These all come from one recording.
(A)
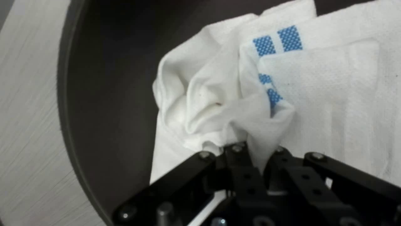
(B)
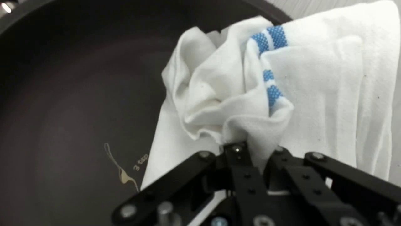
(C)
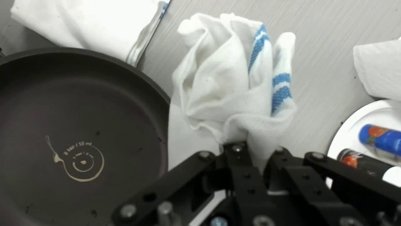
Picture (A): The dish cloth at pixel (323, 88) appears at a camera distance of 155 mm.
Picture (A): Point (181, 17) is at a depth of 163 mm.
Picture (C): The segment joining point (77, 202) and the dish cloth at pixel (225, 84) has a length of 325 mm.
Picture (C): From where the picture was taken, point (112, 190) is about 358 mm away.
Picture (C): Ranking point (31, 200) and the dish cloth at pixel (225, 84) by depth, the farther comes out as point (31, 200).
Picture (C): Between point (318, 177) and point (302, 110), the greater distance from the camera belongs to point (302, 110).
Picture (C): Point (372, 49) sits 381 mm from the camera.
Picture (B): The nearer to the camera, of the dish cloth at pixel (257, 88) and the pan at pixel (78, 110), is the dish cloth.
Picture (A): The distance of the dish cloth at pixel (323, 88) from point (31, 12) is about 241 mm.
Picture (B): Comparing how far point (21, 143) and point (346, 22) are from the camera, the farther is point (21, 143).
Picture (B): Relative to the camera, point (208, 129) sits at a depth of 160 mm.
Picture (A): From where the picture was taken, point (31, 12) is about 196 mm away.
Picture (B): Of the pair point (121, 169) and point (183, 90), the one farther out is point (121, 169).
